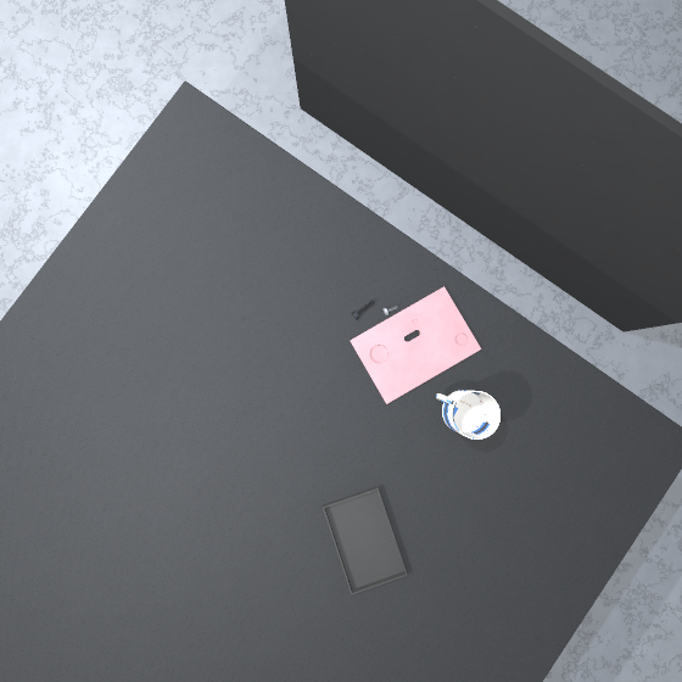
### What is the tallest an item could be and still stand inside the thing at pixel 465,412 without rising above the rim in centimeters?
8.8

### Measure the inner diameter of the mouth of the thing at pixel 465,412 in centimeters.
8.2

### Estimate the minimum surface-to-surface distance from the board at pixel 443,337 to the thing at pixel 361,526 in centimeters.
15.9

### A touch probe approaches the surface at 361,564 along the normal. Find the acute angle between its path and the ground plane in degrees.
90

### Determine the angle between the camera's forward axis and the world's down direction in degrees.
4

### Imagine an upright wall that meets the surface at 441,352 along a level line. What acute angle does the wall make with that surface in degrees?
90

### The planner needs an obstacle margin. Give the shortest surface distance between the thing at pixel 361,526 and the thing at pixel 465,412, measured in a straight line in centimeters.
18.0

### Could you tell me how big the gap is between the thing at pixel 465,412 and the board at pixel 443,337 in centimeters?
3.7

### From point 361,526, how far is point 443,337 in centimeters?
39.9

